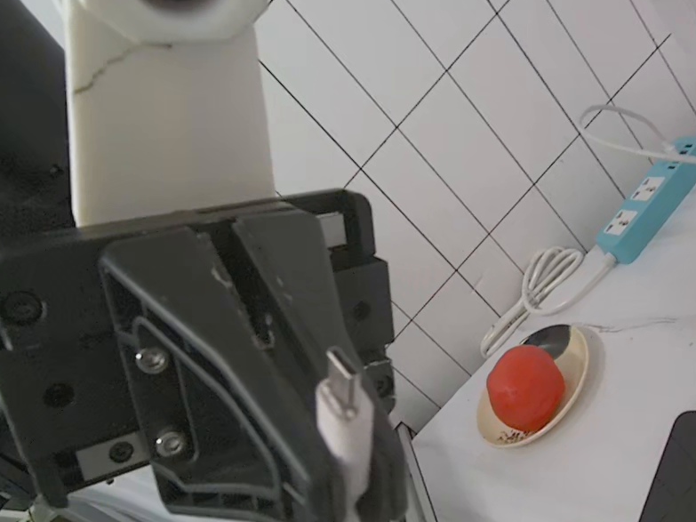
Check whether the camera can see a red ball. Answer yes or no.
Answer:
Yes.
